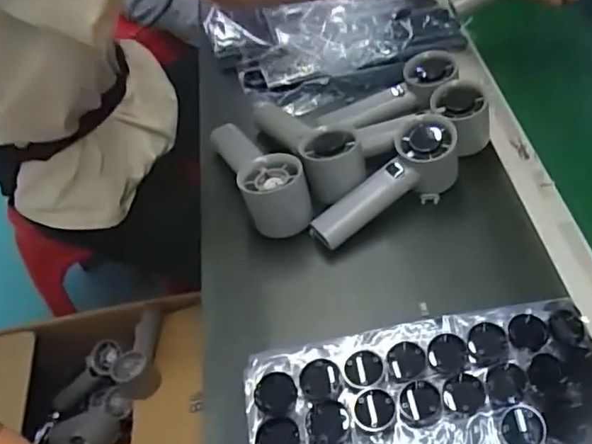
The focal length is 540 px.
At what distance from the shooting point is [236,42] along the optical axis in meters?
0.683

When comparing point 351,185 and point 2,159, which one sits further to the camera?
point 2,159

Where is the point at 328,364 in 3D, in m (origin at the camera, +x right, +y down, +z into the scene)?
(0.026, 0.105, 0.395)

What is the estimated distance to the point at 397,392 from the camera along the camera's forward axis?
1.214 feet

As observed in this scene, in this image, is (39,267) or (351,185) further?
(39,267)

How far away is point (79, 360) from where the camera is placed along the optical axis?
126.7 centimetres

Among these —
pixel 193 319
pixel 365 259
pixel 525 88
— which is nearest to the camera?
pixel 365 259

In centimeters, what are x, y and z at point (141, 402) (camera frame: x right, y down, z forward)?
(-23.7, 29.2, 91.8)

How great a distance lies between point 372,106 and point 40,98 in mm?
371

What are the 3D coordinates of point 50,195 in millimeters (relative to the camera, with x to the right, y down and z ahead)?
(-339, -35, 853)

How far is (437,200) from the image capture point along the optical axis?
510mm

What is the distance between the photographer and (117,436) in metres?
0.949

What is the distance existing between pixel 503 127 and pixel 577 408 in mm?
300

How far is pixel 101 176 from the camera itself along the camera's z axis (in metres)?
0.777

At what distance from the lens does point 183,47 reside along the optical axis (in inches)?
50.27

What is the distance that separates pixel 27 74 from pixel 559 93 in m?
0.637

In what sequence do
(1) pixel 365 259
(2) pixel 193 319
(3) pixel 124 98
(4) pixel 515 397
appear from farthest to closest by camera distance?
(2) pixel 193 319 > (3) pixel 124 98 > (1) pixel 365 259 > (4) pixel 515 397

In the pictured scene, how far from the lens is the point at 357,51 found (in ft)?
2.052

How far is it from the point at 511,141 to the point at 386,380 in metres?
0.299

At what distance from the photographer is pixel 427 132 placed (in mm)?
488

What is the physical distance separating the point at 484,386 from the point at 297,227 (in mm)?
205

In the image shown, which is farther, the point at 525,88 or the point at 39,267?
the point at 39,267

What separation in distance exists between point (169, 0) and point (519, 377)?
42.93 inches
